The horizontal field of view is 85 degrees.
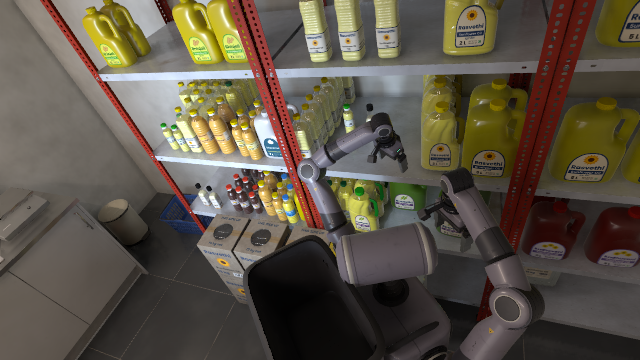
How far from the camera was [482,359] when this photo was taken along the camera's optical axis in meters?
0.753

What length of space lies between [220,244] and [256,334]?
2.406 ft

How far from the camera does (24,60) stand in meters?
2.396

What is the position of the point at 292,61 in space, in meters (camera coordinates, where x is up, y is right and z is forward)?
(0.435, -0.101, 1.276)

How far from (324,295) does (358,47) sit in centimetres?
81.0

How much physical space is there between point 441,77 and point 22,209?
245.5 centimetres

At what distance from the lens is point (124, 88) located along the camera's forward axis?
2577 millimetres

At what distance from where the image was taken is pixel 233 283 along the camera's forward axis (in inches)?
87.90

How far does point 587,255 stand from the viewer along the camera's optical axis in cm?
148.9

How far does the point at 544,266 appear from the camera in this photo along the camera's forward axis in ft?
5.031

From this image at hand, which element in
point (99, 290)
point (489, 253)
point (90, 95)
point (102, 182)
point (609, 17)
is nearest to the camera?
point (489, 253)

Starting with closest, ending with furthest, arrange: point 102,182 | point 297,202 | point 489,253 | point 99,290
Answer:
point 489,253 → point 297,202 → point 99,290 → point 102,182

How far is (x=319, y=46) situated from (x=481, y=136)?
0.639m

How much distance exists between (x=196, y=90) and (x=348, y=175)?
3.052 feet

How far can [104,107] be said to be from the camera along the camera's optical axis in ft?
9.275

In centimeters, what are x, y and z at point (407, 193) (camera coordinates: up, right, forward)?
(-6.9, 45.0, 178.8)

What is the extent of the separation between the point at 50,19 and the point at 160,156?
1379 millimetres

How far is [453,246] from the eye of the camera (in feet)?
5.517

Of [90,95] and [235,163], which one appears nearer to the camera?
[235,163]

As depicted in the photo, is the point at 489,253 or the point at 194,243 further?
the point at 194,243

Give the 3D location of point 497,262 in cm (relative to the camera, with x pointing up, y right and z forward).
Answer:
(-17.2, 37.1, 72.7)

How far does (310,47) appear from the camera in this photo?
1188 millimetres

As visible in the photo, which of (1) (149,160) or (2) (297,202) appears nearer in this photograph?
(2) (297,202)
